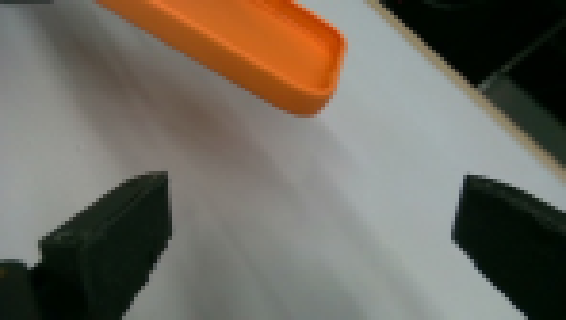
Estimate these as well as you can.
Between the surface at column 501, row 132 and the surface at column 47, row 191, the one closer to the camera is the surface at column 47, row 191.
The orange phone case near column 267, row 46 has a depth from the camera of 12.6 cm.
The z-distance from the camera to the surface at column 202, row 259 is 13.5 cm.
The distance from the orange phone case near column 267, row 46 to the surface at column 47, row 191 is 11.5 cm.
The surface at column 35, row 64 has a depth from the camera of 15.6 cm.
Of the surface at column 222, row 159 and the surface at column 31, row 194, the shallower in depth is the surface at column 31, row 194.
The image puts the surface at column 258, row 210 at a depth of 15.9 cm.
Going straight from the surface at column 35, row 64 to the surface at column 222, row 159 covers 11.2 cm.
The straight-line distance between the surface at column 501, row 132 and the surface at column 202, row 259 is 34.7 cm.
